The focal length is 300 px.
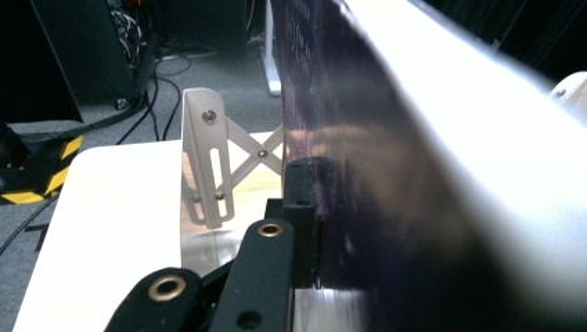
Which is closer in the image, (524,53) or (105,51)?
(105,51)

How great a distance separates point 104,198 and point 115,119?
1144mm

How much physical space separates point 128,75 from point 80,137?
0.321m

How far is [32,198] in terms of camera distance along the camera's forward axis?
1.011 meters

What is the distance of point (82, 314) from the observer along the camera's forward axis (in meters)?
0.249

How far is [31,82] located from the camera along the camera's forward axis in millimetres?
998

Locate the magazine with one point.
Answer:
(388,173)

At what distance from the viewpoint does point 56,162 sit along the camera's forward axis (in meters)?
1.107

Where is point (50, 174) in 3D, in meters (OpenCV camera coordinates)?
(-0.869, 0.033, 1.067)

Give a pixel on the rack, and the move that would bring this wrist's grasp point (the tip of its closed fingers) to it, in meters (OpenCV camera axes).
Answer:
[208, 166], offset (-0.077, -0.006, 0.123)

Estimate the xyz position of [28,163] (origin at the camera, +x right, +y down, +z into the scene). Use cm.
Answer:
(-96.2, -0.7, 108.3)

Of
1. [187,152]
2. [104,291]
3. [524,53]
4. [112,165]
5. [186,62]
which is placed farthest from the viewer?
[186,62]

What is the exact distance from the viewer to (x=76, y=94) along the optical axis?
1.289m

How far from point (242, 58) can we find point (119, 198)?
159.2 centimetres

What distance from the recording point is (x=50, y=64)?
97.3 cm

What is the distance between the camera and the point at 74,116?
112.3 cm

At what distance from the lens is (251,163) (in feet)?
0.841

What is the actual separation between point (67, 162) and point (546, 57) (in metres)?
1.934
